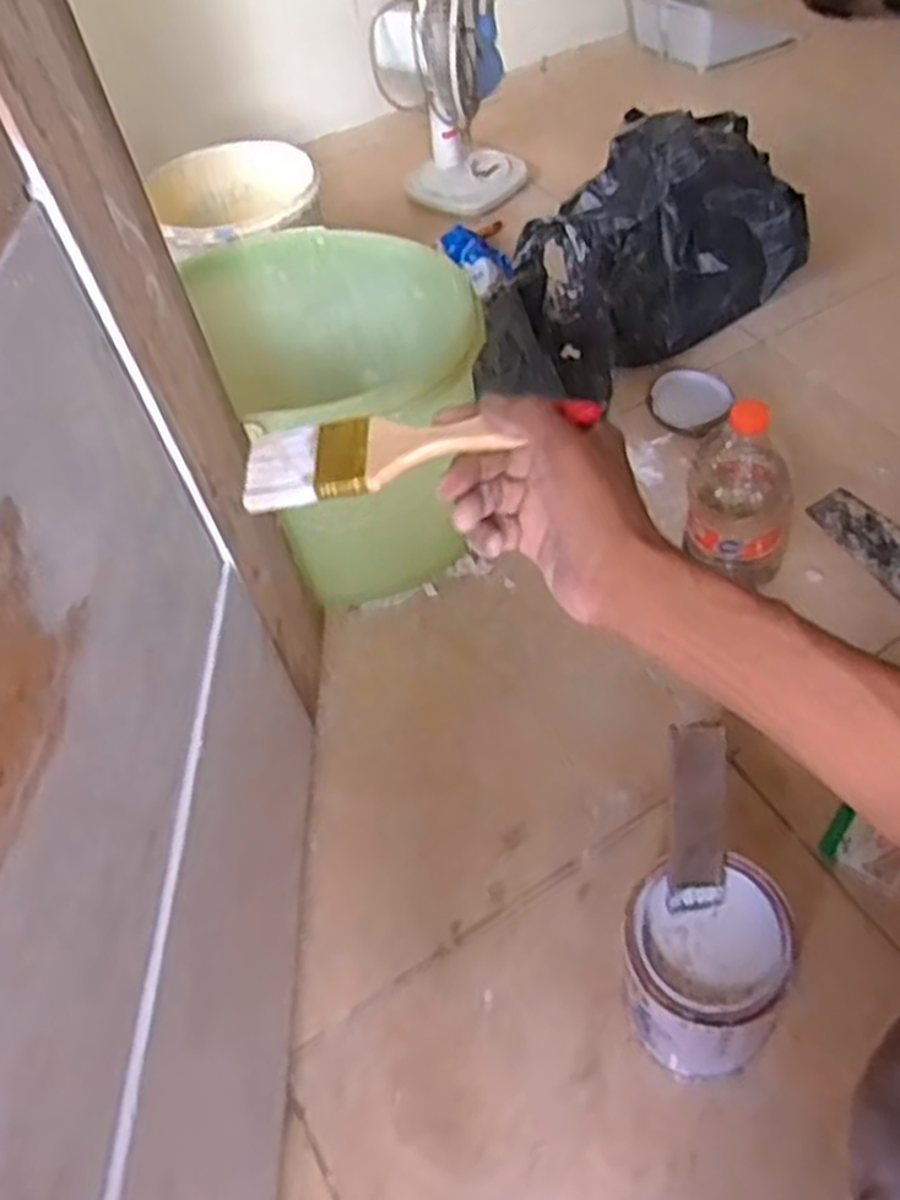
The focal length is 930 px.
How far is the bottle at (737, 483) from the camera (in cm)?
83.8
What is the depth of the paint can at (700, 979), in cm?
60.4
